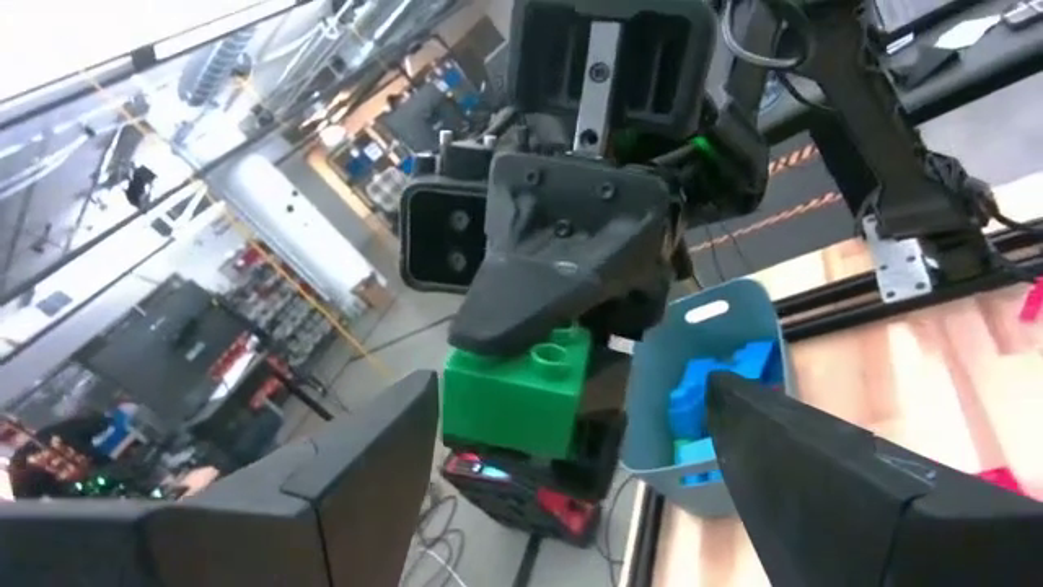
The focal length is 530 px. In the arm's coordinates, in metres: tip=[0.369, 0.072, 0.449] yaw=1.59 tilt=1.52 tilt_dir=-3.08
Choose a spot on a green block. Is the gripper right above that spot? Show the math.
Green block: at (512, 398)
Going straight down, the gripper lands: below the picture
Error right in the picture: about -0.015 m
Error up in the picture: about 0.006 m
Picture right, in the arm's axes = (cos(yaw), sin(yaw)) = (cos(1.59), sin(1.59)) = (-0.019, 1.000)
Picture up, in the arm's axes = (-sin(yaw), cos(yaw)) = (-1.000, -0.019)
Move = error right * picture right + error up * picture up = -0.015 * (-0.019, 1.000) + 0.006 * (-1.000, -0.019) = (-0.006, -0.015) m
New position = tip + move = (0.369, 0.072) + (-0.006, -0.015) = (0.363, 0.057) m
Length of the move = sqrt((-0.006)^2 + (-0.015)^2) = 0.016 m
Lined up (within 0.02 m)? 0.016 < 0.02, so yes
